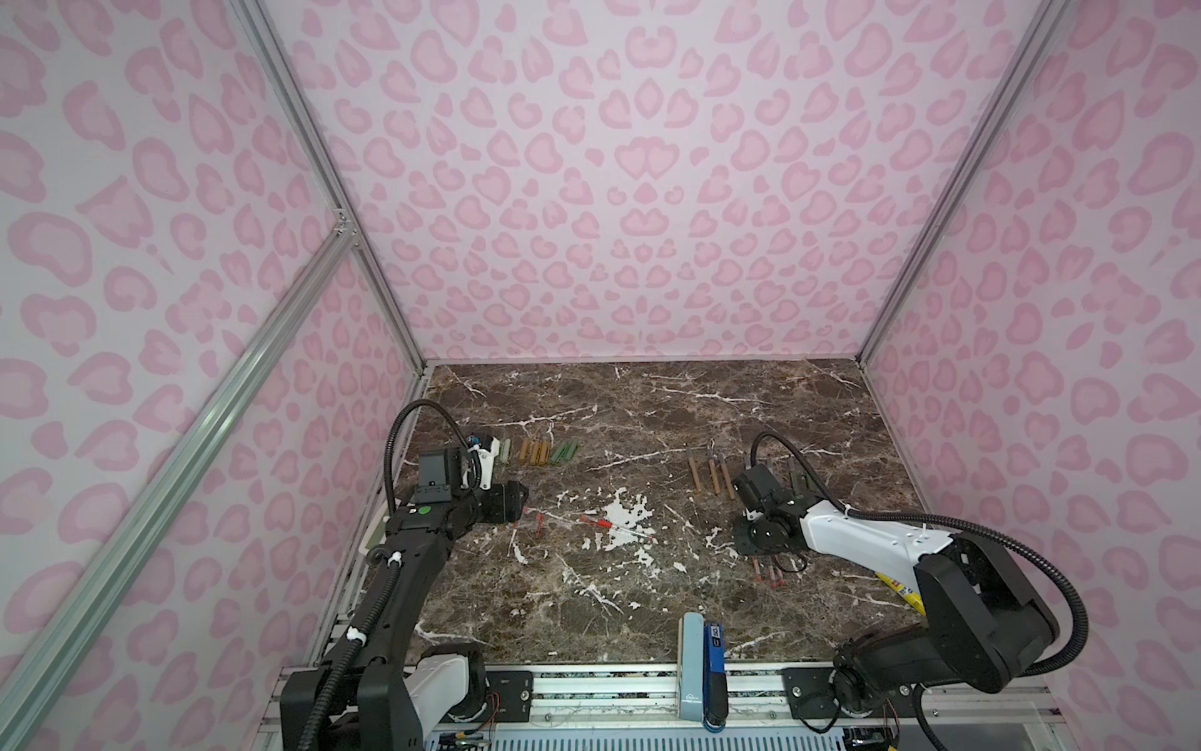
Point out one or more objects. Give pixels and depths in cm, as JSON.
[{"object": "aluminium diagonal frame bar", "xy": [338, 237], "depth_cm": 90.7}]
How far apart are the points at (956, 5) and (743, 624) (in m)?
1.046
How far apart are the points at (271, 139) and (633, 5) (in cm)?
62.0
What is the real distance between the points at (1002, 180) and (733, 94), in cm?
49.8
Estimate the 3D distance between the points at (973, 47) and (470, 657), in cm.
122.0
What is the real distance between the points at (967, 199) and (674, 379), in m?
0.689
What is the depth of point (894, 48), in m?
0.760
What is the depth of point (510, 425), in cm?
110.6
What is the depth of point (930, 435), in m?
1.035
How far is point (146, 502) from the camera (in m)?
0.542
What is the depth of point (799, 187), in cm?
93.3
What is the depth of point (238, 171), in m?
0.699
